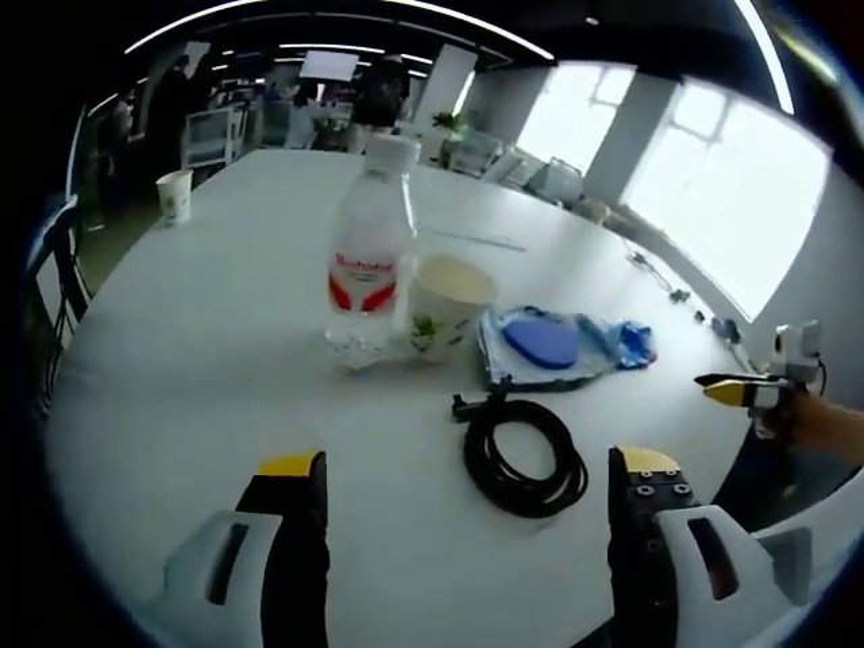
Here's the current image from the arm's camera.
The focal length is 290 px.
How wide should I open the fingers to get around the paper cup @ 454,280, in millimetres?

Around 58 millimetres across.

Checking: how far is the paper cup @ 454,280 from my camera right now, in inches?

It's about 10.2 inches away.

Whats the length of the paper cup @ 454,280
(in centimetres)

About 9.1 centimetres, I think.

